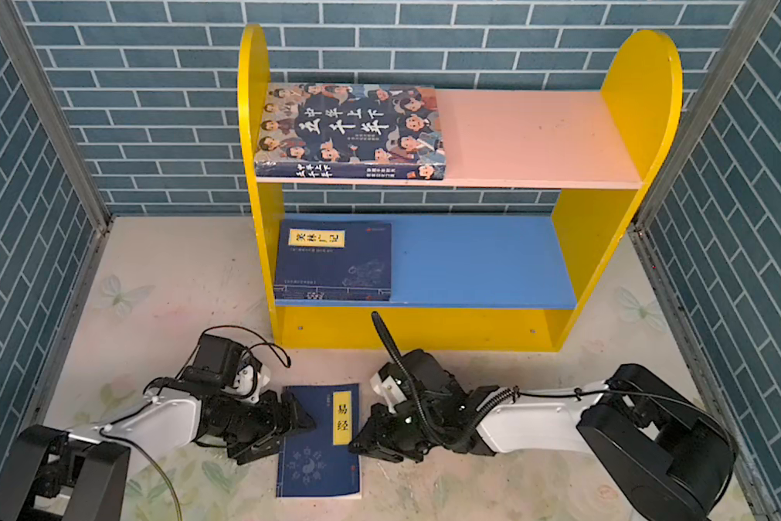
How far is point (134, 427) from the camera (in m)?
0.543
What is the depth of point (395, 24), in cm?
95.3
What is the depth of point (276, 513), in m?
0.850
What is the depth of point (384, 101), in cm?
78.4
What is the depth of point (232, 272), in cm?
115.6
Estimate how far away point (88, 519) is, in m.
0.445
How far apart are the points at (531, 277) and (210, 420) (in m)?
0.567
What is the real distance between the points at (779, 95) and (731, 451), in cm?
66.5
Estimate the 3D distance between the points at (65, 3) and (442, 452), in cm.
94.7
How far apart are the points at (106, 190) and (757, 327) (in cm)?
126.8
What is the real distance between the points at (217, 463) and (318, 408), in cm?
18.2
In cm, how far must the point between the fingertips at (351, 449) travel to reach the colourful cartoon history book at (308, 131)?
49.3
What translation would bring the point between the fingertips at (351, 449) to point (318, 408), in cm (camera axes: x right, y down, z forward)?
-5.6, -5.0, 6.0
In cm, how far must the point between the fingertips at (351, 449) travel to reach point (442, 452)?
14.3
